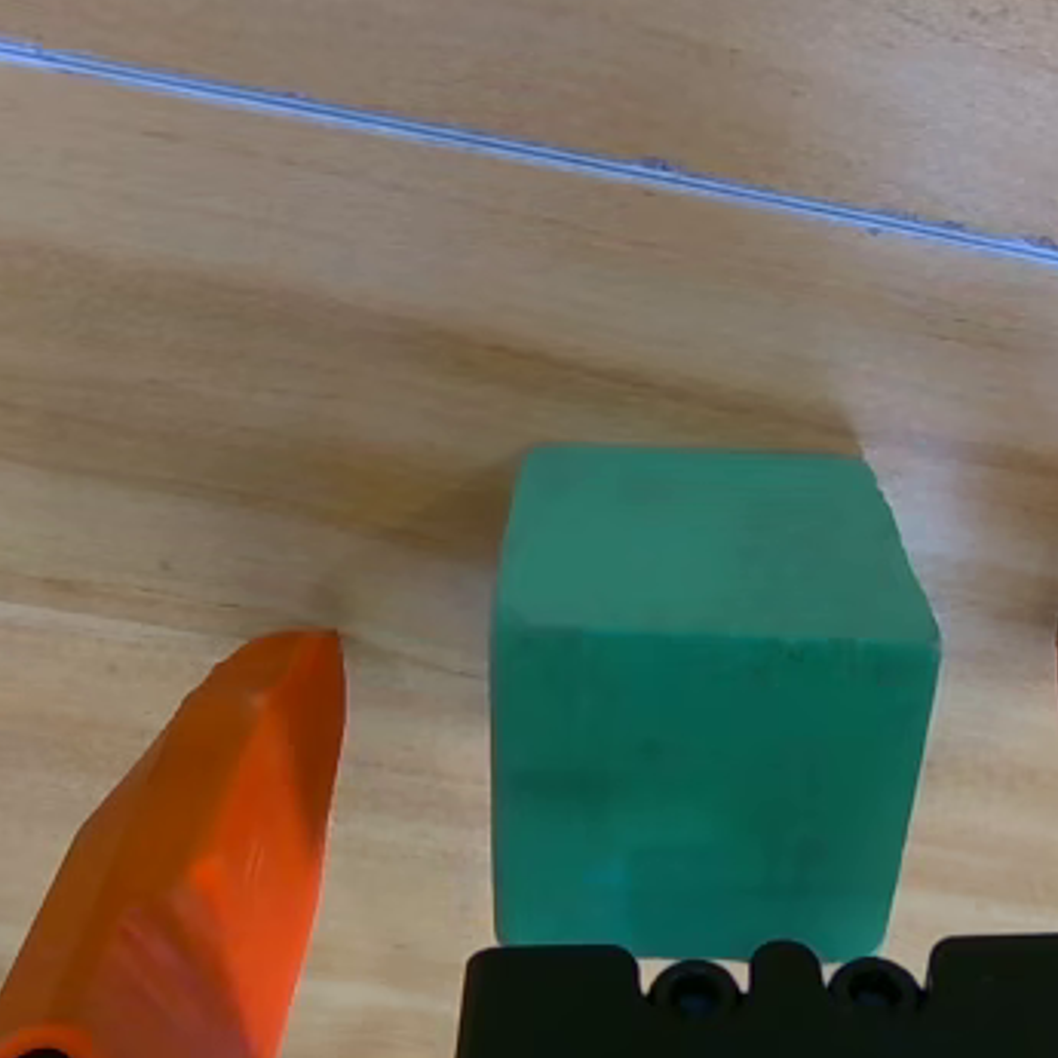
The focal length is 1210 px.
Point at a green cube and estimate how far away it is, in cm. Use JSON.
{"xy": [709, 703], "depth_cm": 10.7}
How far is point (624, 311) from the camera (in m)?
0.132
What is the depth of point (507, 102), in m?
0.121
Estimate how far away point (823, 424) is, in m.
0.139
